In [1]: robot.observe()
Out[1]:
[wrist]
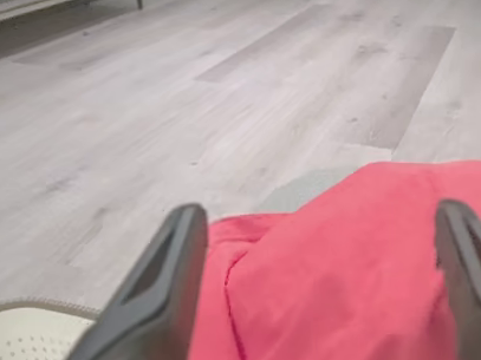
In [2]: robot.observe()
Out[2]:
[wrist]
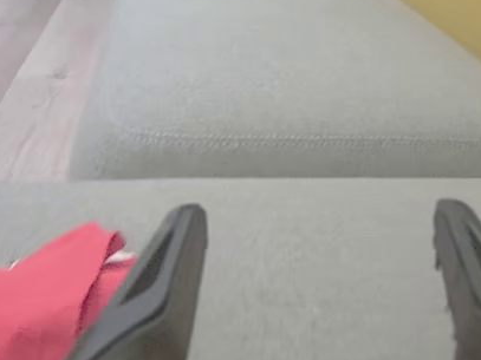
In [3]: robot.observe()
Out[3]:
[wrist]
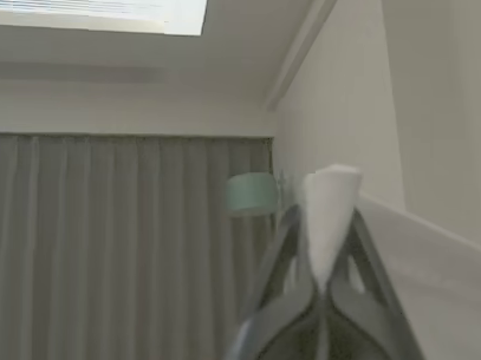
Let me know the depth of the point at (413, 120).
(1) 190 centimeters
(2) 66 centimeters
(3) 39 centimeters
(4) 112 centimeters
1
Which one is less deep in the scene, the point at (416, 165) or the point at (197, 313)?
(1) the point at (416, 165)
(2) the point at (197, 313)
1
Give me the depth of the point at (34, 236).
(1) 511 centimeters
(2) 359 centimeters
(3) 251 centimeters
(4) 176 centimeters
2
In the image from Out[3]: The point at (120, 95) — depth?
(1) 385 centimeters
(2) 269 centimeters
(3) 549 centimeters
1
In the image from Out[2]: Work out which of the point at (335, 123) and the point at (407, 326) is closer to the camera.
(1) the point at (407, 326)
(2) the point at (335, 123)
1
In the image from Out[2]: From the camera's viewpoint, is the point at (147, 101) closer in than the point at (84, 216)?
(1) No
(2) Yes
1
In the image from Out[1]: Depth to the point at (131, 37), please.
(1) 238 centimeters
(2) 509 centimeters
1
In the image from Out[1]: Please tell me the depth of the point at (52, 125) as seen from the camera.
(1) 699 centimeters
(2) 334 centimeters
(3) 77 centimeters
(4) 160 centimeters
4
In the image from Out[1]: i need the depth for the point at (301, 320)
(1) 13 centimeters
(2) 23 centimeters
2
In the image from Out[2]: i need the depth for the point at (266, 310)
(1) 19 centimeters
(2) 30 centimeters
2
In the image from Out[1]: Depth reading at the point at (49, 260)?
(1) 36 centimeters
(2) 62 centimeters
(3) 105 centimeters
3
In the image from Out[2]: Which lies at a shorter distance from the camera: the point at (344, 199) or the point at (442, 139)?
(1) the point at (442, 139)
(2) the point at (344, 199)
2
